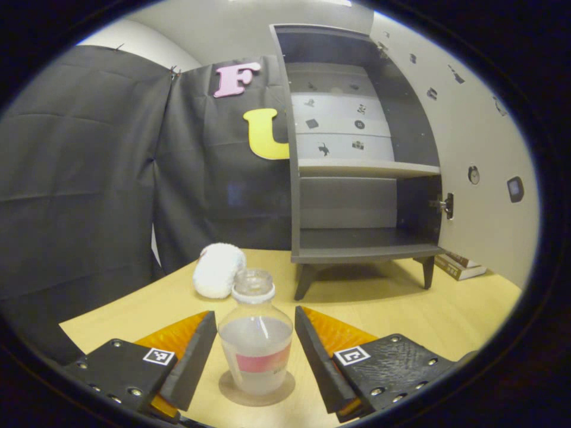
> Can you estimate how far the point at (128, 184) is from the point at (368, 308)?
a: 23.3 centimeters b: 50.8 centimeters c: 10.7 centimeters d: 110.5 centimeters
d: 110.5 centimeters
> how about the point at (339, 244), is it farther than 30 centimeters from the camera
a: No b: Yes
b: Yes
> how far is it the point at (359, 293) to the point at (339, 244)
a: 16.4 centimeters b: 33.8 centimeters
a: 16.4 centimeters
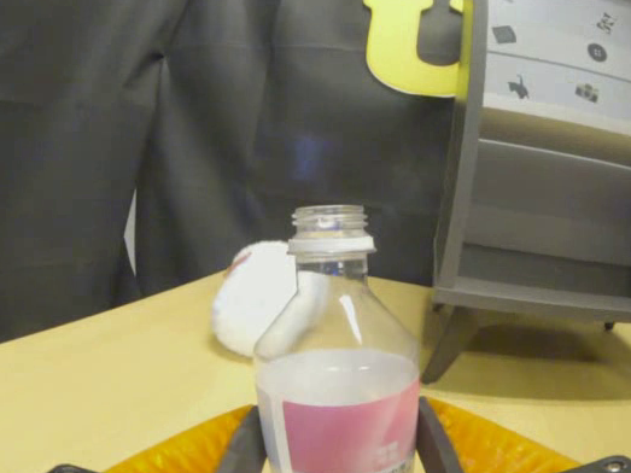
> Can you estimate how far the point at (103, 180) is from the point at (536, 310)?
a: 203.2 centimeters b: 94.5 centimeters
b: 94.5 centimeters
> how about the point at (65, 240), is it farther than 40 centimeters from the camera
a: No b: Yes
b: Yes
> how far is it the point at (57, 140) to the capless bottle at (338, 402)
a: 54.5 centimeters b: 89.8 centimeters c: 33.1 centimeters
b: 89.8 centimeters
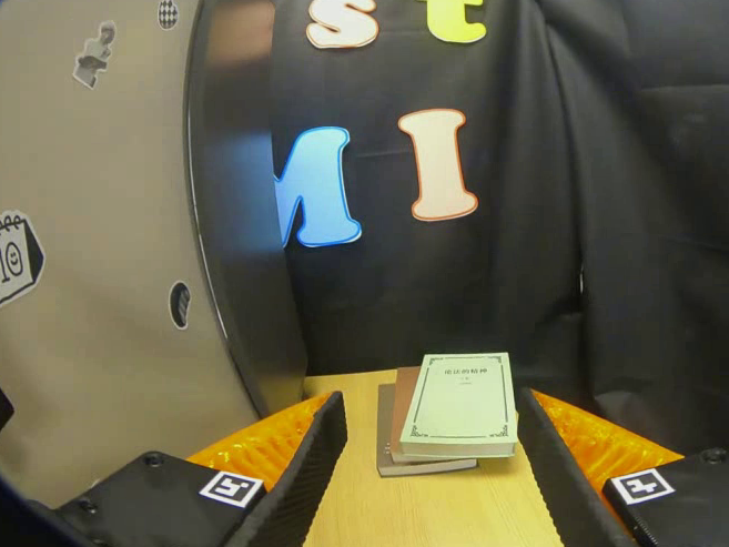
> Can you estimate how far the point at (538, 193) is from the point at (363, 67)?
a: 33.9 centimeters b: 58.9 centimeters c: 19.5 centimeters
b: 58.9 centimeters
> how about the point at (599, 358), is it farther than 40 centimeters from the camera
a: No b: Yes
b: Yes
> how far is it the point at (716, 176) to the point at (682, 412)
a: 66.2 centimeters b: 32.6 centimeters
a: 66.2 centimeters
